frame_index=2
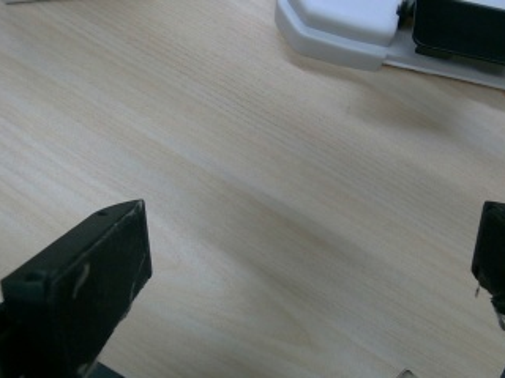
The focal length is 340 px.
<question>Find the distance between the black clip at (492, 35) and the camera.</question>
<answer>126 mm</answer>
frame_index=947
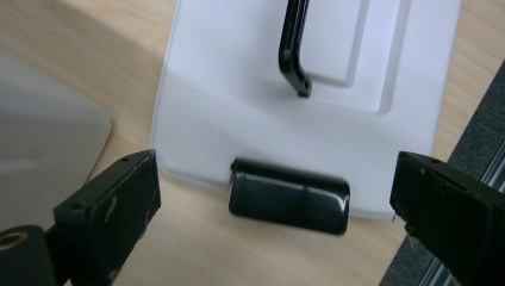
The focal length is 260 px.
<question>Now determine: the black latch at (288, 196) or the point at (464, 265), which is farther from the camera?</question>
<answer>the black latch at (288, 196)</answer>
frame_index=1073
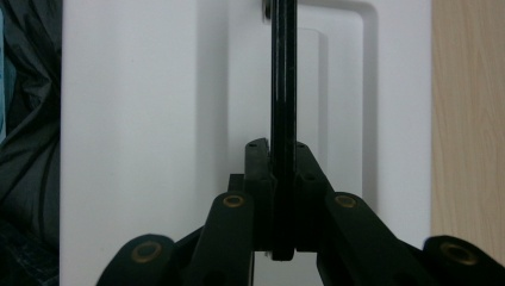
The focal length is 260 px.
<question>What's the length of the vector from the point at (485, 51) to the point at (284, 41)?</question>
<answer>367 mm</answer>
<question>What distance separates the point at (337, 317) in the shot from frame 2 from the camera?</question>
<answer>166 mm</answer>
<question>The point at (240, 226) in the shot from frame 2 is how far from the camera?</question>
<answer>172 mm</answer>
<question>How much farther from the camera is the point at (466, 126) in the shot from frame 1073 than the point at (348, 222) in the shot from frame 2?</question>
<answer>140 mm</answer>
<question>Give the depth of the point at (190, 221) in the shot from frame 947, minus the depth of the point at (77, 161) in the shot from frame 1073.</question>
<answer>53 mm</answer>
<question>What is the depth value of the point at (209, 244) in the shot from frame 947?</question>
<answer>181 mm</answer>
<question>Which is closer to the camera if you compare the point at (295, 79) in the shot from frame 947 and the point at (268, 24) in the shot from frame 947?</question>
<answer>the point at (295, 79) in the shot from frame 947</answer>
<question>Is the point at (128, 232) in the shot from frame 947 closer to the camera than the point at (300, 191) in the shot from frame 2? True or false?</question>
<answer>true</answer>
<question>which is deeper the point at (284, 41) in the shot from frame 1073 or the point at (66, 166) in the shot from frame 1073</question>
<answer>the point at (66, 166) in the shot from frame 1073</answer>
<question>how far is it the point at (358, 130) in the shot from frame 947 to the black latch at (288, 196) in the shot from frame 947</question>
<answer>60 mm</answer>
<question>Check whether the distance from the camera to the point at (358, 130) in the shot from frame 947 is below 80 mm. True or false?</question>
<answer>false</answer>
